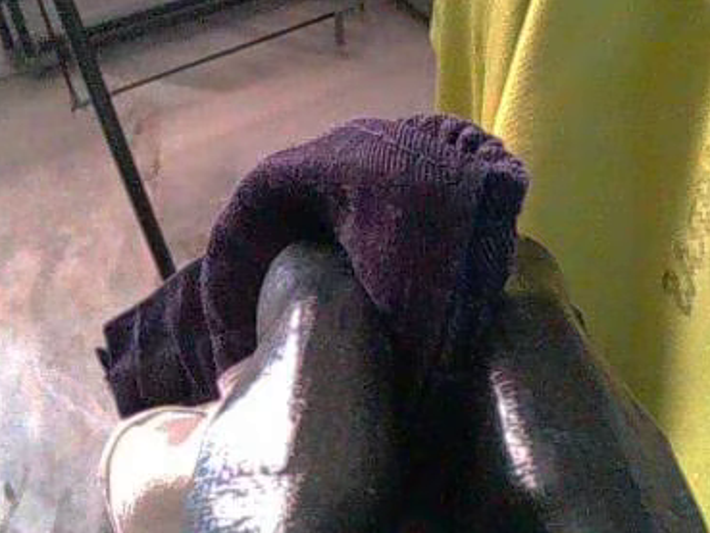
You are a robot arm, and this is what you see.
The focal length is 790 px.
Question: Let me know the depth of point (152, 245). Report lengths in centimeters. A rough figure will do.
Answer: Estimated at 76 centimeters.

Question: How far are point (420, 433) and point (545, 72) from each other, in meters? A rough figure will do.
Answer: Close to 0.16 meters.

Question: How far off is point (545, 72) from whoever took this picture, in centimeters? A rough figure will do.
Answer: Looks like 21 centimeters.

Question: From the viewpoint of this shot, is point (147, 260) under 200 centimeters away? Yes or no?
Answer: Yes

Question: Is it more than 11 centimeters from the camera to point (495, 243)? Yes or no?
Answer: No

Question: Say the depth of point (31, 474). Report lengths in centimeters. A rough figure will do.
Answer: It's 85 centimeters away.

